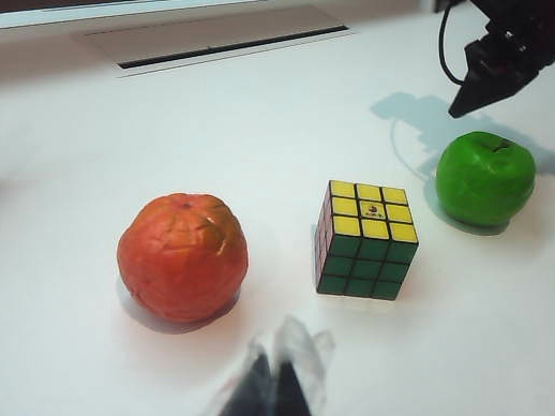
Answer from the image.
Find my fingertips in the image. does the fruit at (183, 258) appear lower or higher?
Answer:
higher
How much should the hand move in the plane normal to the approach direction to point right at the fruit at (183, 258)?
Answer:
6.4 cm left, 8.3 cm down
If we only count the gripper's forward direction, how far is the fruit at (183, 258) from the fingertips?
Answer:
14.3 cm
